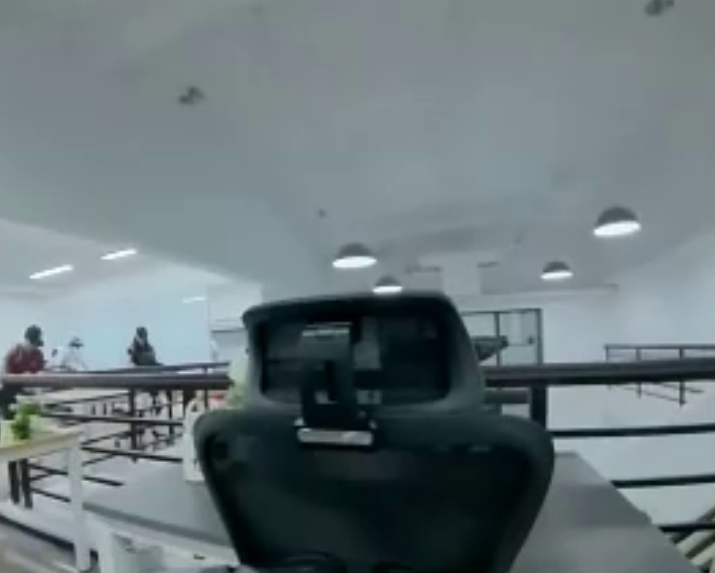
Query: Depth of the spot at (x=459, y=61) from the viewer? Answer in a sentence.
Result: The spot at (x=459, y=61) lies at roughly 3.23 m from the camera.
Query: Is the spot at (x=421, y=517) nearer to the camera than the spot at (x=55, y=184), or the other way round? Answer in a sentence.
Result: The nearer to the camera, of the spot at (x=55, y=184) and the spot at (x=421, y=517), is the spot at (x=421, y=517).
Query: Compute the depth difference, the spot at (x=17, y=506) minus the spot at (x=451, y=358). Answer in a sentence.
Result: Relative to the spot at (x=451, y=358), the spot at (x=17, y=506) is further back by 1.31 m.
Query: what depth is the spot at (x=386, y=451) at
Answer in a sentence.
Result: The camera sees the spot at (x=386, y=451) at a depth of 0.50 m.
